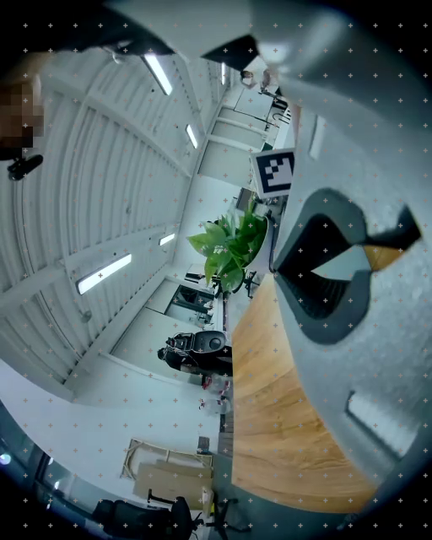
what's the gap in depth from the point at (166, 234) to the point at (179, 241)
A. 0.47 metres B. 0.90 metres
B
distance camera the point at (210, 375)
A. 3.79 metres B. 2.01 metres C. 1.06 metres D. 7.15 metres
B
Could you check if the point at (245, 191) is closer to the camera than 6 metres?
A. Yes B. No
A
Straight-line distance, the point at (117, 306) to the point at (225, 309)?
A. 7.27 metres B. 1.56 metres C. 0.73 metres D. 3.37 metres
D
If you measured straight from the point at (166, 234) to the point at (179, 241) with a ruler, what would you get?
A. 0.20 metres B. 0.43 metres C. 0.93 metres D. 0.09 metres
C
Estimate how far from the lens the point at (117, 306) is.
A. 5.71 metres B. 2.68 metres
B
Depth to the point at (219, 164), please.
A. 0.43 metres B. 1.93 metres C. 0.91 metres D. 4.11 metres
D
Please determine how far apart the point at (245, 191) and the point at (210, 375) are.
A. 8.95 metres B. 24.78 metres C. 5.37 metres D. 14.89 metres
C
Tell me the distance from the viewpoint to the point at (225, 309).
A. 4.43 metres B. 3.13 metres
A
